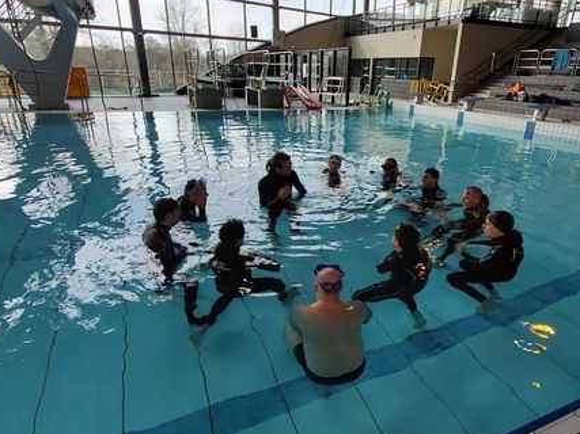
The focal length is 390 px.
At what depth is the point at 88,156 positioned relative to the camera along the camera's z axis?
23.9 ft

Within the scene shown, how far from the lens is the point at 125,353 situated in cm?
245

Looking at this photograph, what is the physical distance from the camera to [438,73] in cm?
1588

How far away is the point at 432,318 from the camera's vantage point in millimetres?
2698

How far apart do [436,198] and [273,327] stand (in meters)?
2.76

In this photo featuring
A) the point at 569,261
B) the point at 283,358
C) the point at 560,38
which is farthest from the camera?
the point at 560,38

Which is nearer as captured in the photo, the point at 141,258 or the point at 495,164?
the point at 141,258

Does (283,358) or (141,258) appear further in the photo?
(141,258)

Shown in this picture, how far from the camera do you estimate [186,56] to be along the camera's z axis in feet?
47.6

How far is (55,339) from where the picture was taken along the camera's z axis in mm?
2589

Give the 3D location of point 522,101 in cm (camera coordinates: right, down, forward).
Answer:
(701, -349, 1118)

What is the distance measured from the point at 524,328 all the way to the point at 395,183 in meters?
3.05

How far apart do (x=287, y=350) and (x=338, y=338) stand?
1.93ft

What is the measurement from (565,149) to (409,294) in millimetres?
7803

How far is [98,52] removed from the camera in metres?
16.1

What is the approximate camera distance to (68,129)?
9684 mm

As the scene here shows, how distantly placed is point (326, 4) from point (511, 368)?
869 inches

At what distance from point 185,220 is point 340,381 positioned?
2626mm

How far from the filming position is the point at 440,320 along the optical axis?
2.67m

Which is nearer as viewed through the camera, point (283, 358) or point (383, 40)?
point (283, 358)

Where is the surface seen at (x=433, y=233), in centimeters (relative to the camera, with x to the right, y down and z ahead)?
(150, 18, 394)

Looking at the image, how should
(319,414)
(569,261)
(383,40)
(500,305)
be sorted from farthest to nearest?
(383,40) > (569,261) > (500,305) > (319,414)

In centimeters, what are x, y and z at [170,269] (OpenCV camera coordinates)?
(-92, 41, 317)
